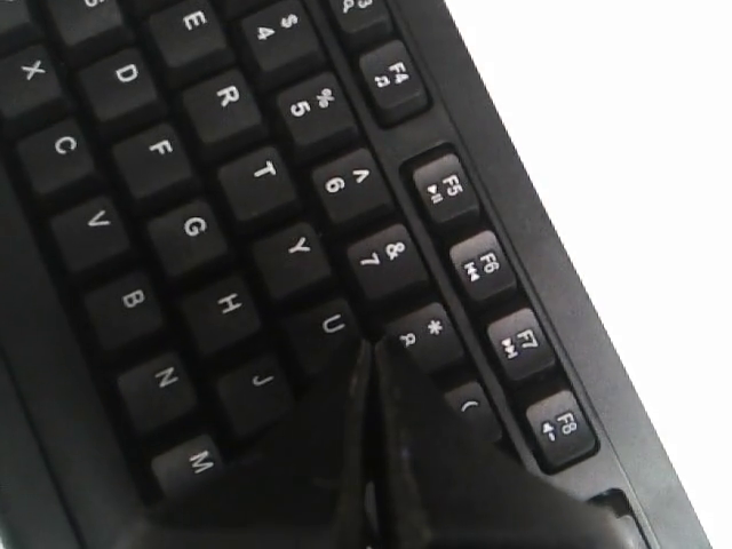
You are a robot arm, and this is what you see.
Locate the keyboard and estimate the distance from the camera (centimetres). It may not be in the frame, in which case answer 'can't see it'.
(x=184, y=240), 12.5 cm
